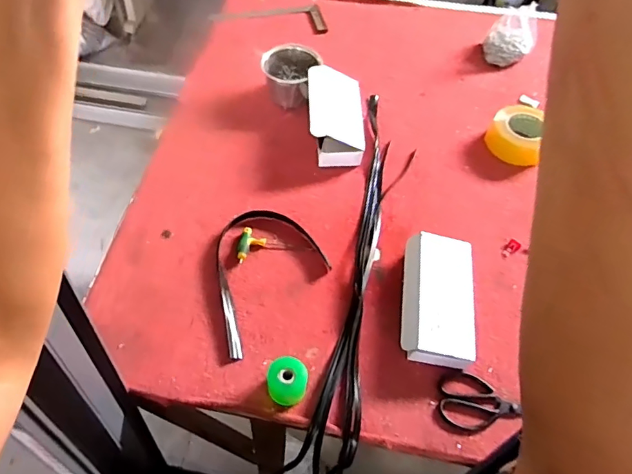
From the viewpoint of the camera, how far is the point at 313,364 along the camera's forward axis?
749 millimetres

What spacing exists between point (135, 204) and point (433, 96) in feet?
2.401

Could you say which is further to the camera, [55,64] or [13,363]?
[13,363]

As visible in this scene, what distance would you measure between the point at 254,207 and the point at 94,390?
0.451m

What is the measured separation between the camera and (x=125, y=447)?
770mm

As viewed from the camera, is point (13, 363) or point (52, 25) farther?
point (13, 363)

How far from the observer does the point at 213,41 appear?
118.6 cm

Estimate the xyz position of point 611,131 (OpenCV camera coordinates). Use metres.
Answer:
(0.107, -0.038, 0.187)

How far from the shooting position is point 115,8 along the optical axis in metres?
2.442

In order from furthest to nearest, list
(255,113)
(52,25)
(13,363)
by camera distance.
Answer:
(255,113)
(13,363)
(52,25)

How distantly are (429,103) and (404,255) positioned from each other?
471mm

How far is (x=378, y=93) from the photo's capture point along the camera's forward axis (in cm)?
118.7

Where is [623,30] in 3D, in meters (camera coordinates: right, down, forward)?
(0.102, -0.068, 0.173)

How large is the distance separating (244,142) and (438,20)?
69.2cm

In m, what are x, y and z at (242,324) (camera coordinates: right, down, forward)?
(-0.124, 0.148, 0.783)

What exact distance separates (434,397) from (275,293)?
1.010ft

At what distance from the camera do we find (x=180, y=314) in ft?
2.599

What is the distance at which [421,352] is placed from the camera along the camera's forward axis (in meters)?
0.739

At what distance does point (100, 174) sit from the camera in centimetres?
223.7

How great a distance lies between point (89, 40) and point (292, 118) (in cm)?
194.0

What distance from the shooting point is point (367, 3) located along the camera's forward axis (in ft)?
4.680

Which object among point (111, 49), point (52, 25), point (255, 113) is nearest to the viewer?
point (52, 25)

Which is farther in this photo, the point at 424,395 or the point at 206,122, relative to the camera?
the point at 206,122
